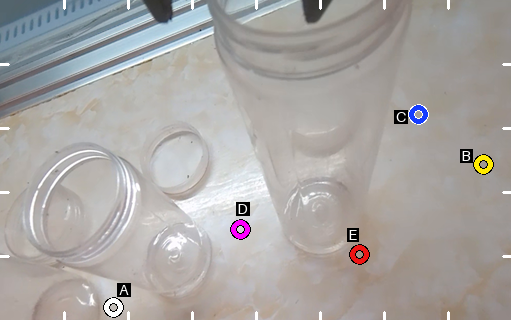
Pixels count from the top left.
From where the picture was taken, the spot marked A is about 24.3 cm away.
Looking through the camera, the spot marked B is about 23.7 cm away.
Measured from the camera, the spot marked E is 22.6 cm away.
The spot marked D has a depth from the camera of 25.0 cm.
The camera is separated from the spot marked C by 26.2 cm.
